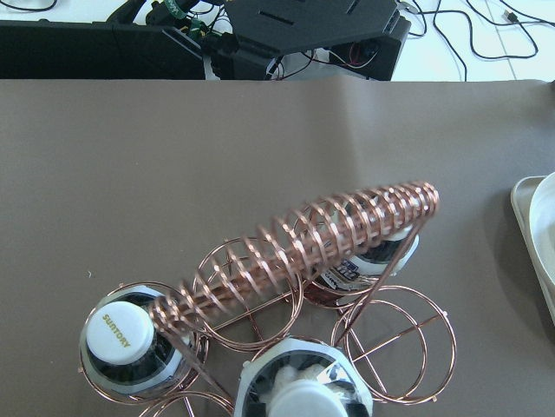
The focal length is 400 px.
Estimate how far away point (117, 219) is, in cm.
45.4
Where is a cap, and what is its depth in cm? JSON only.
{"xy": [120, 329], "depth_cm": 23.6}
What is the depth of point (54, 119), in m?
0.500
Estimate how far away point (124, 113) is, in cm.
51.1
